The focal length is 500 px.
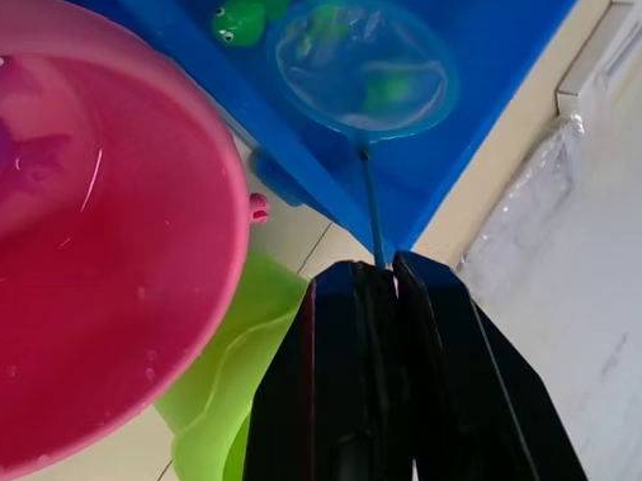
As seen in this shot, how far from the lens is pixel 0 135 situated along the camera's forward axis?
0.165 m

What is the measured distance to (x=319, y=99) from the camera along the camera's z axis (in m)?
0.180

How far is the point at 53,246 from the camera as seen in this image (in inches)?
7.17

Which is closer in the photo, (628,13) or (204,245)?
(204,245)

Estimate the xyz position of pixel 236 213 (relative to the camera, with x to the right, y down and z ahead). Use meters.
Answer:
(-0.023, -0.007, 0.138)

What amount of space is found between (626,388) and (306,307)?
0.627 metres

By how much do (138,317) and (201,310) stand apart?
0.083 ft

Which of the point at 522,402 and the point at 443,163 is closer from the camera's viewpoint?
the point at 522,402

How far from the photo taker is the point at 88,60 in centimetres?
9.6

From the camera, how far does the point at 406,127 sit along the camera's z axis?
18.1cm

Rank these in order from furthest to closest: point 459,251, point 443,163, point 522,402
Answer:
point 459,251
point 443,163
point 522,402

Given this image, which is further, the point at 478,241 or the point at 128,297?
the point at 478,241

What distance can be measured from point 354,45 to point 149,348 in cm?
13.3

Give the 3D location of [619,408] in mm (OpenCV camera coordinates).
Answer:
(348, 195, 556)

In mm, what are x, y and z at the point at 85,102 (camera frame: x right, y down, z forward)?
(-75, -44, 161)

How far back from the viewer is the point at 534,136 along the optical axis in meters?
0.513

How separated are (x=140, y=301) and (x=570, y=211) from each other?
623 millimetres

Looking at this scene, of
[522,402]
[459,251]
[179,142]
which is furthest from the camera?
[459,251]

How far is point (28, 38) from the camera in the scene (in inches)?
3.43

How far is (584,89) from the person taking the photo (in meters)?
0.513

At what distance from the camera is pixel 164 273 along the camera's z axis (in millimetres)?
165

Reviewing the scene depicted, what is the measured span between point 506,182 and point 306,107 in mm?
390

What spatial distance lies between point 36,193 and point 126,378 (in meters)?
0.076
